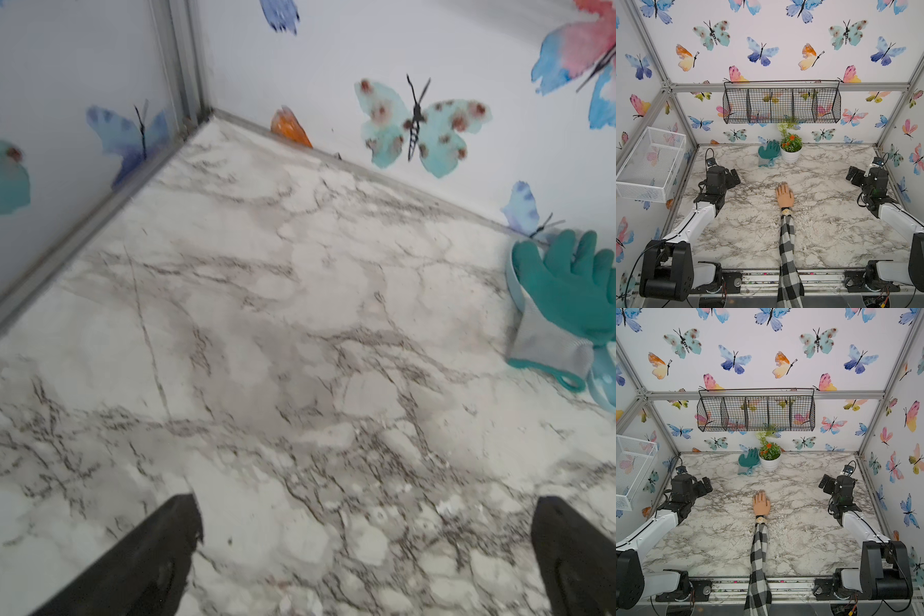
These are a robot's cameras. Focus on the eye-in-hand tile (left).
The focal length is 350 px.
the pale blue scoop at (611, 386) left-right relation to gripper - right
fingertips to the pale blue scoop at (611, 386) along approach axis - 6.8in
